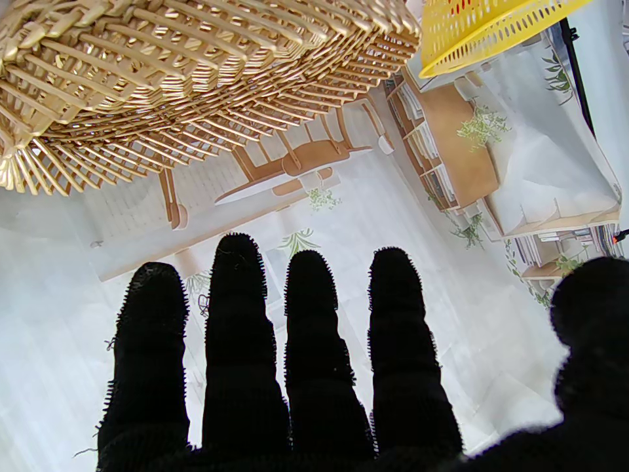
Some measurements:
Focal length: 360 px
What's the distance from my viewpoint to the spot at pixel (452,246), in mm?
About 931 millimeters.
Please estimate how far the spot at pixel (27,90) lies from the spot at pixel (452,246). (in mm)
About 912 millimeters.
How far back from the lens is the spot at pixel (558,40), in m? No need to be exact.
About 1.12 meters.
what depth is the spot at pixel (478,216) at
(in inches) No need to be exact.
About 41 inches.
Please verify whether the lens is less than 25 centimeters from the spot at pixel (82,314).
No.
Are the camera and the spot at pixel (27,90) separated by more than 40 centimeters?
No.
